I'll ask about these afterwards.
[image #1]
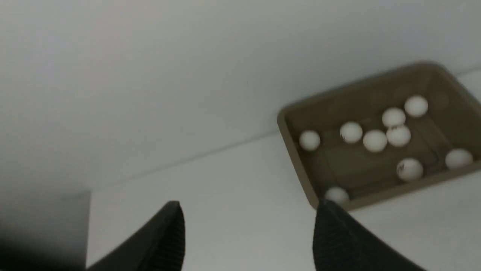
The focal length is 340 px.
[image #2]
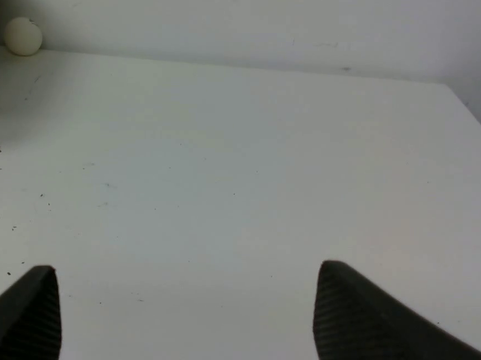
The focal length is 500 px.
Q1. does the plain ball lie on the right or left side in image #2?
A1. left

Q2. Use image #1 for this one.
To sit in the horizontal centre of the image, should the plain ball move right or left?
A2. left

